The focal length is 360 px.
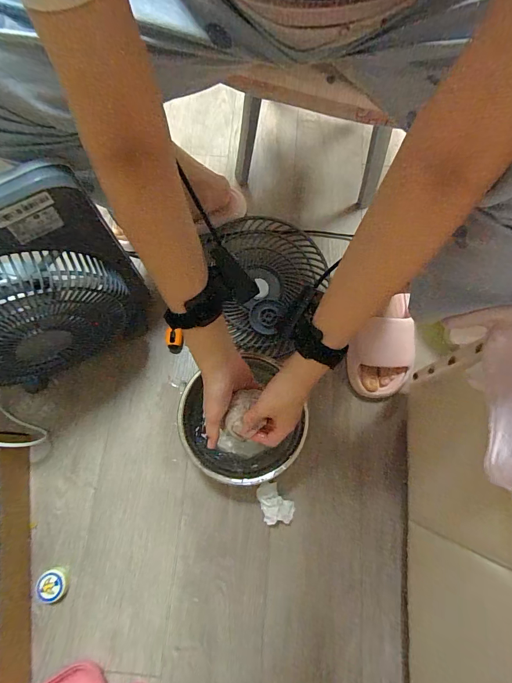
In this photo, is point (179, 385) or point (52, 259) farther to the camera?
point (179, 385)

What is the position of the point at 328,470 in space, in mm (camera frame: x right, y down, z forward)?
(122, 216, 600)

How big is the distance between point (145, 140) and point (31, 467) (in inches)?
21.77

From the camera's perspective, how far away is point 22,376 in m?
0.525

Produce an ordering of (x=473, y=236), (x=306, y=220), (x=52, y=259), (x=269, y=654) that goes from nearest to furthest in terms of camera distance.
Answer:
(x=473, y=236) < (x=52, y=259) < (x=269, y=654) < (x=306, y=220)

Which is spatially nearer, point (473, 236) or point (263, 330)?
point (473, 236)

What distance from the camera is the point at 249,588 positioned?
545mm

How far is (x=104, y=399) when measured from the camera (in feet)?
2.056

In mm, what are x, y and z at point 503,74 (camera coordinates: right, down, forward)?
(152, -164, 220)

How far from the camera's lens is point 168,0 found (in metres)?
0.347

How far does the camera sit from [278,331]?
0.659 meters

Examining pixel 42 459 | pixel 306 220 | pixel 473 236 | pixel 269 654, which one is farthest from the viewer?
pixel 306 220

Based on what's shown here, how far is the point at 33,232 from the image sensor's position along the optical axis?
0.394 m

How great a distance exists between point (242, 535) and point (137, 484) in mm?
189

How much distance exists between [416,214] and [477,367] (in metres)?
0.195

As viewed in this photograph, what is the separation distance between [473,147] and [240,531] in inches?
22.36

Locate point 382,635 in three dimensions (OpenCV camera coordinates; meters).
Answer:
(0.187, 0.434, 0.528)

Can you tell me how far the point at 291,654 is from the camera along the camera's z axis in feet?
1.720

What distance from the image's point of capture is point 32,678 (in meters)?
0.512

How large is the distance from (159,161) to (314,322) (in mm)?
214

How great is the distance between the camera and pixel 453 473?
41.2cm

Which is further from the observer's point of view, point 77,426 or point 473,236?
point 77,426

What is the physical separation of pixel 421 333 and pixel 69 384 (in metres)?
0.629
